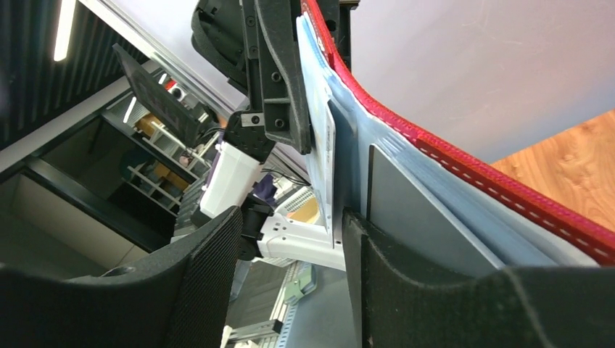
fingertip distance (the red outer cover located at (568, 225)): 11 centimetres
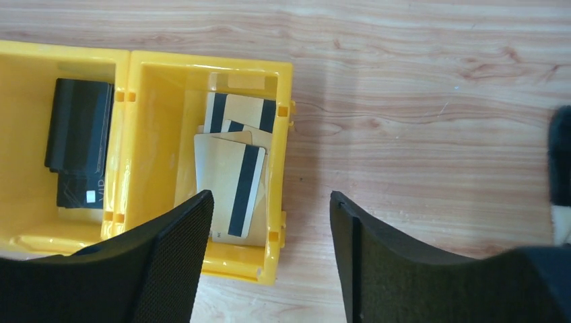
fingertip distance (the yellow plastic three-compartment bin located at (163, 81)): 15 centimetres
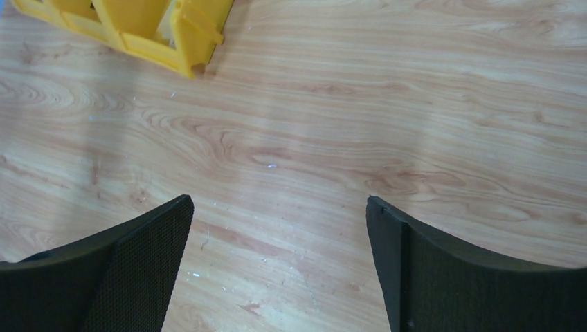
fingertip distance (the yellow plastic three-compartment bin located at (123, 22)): 33 centimetres
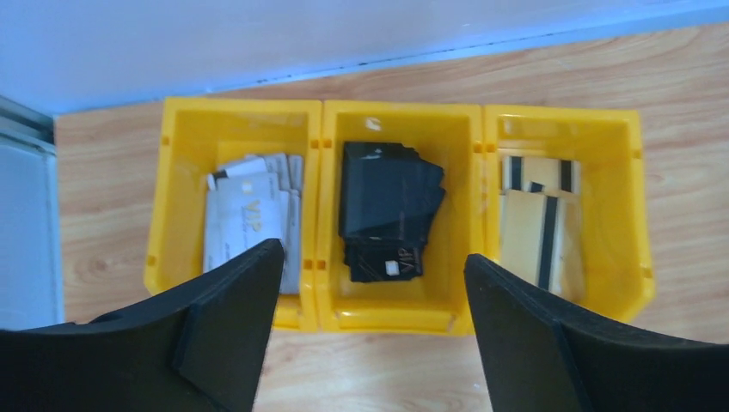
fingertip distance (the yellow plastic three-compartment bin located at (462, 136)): 18 centimetres
